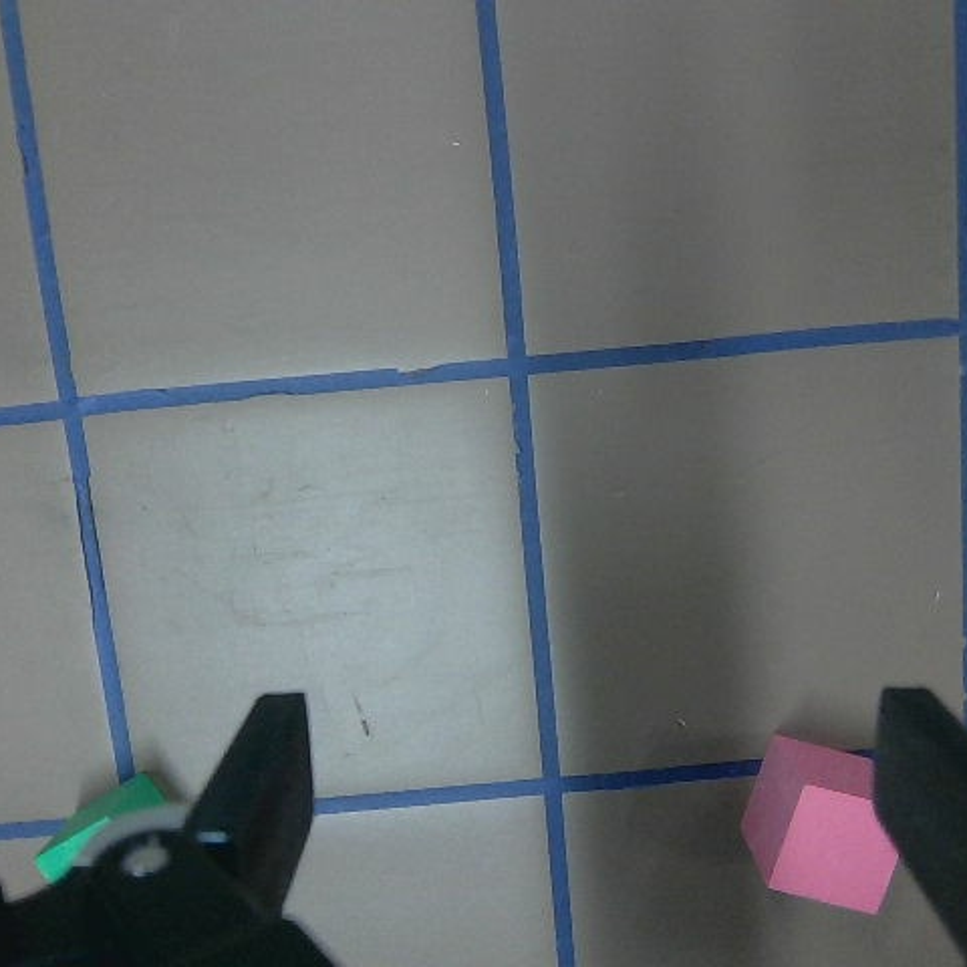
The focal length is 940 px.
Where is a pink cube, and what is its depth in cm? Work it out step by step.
Location: (814, 835)
Opposite edges: (805, 895), (843, 751)
Size in the image = √((843 - 805)² + (895 - 751)²) = 149 px
True size ≈ 8.0 cm
Distance = focal length · true size / size in the image = 940 · 8.0 / 149 = 50.5 cm
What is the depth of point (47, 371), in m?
0.506
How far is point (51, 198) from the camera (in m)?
0.492
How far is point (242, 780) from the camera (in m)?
0.116
